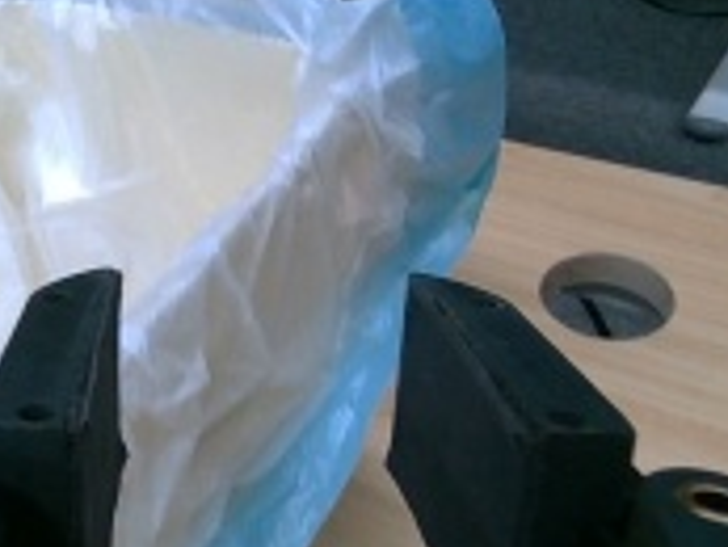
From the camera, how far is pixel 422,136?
9.9 in.
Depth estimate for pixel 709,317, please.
15.0 in.
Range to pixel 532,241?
16.4 in.
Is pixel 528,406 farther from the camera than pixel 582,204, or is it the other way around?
Pixel 582,204.
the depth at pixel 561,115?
63.7 in.
